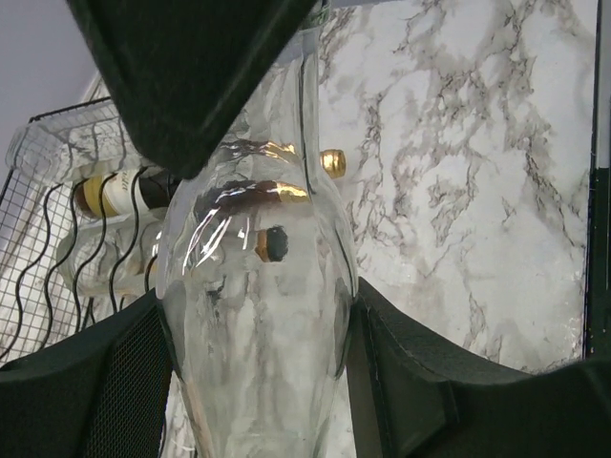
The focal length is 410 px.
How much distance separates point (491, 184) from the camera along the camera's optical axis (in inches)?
15.67

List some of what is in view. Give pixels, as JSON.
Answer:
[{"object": "clear glass wine bottle", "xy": [256, 325]}]

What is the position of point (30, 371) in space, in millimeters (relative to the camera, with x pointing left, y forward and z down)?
(45, 64, 23)

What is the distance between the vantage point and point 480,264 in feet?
1.21

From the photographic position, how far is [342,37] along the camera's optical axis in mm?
545

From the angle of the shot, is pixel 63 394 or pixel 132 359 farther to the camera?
pixel 132 359

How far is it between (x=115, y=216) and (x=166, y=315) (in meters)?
0.40

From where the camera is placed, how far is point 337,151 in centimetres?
40.8

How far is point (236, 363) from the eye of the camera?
0.351ft

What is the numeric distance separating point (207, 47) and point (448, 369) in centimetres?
6.4

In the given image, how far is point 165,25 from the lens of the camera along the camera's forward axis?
0.06 metres

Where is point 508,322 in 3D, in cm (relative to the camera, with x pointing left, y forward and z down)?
(-16.5, 34.4, 7.7)

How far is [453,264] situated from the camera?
37.7 cm

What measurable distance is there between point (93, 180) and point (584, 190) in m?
0.50

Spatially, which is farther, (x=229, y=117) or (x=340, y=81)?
(x=340, y=81)

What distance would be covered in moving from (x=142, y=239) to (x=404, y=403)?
455 mm

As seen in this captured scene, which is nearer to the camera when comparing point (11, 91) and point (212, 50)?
point (212, 50)

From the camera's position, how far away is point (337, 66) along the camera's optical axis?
526mm
